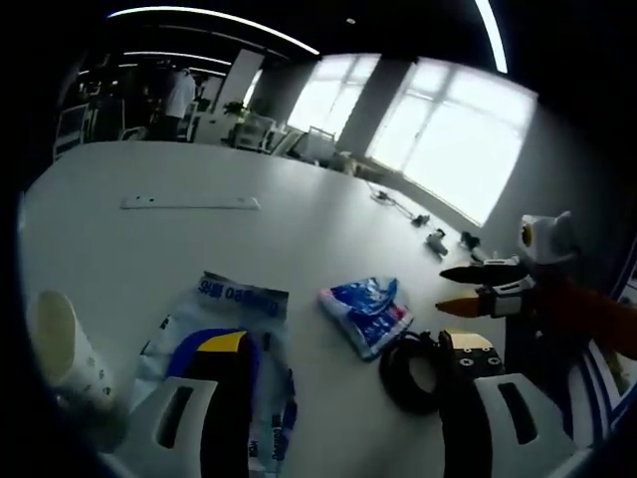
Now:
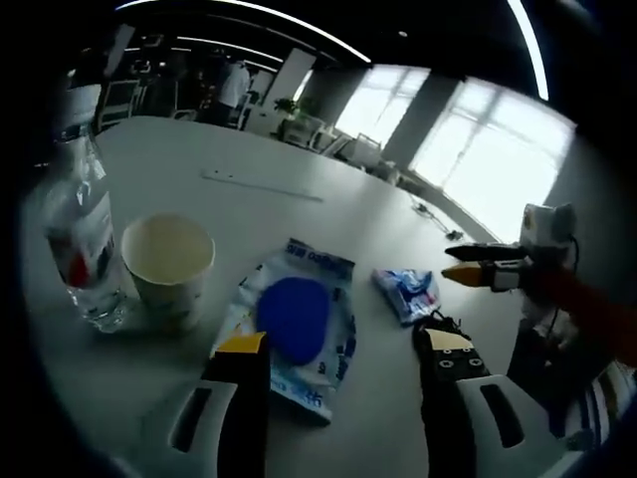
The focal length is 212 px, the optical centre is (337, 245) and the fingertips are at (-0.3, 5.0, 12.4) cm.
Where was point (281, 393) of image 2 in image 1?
out of view
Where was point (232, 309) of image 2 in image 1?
[138, 386]
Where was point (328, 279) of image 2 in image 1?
[255, 321]
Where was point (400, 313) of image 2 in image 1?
[358, 346]
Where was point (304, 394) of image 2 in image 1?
out of view
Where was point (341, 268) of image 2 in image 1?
[270, 303]
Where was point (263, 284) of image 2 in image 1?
[170, 345]
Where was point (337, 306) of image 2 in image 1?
[270, 357]
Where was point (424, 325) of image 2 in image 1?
[396, 349]
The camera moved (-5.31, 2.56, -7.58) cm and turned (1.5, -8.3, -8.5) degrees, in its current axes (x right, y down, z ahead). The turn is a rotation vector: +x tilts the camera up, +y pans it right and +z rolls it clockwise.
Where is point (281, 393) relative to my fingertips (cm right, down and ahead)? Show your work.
Match in image 1: out of view, so can't triangulate
Depth by eye ~ 12.0 cm
Right of the camera ~ -4.0 cm
Down from the camera ~ 10.6 cm
Offset = (right, down, depth) - fingertips = (-4.0, 10.6, 12.0) - (-0.3, 5.0, 12.4) = (-3.7, 5.6, -0.4) cm
If I closed now, would that point be between the fingertips? no
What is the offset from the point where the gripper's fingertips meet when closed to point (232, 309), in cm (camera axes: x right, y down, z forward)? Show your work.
Match in image 1: (138, 386)
Lens distortion: too large to triangulate
Depth by eye ~ 16.7 cm
Right of the camera ~ -9.5 cm
Down from the camera ~ 5.8 cm
Offset = (right, down, depth) - fingertips = (-9.5, 5.8, 16.7) - (-0.3, 5.0, 12.4) = (-9.2, 0.8, 4.3) cm
If I closed now, would that point be between the fingertips? no
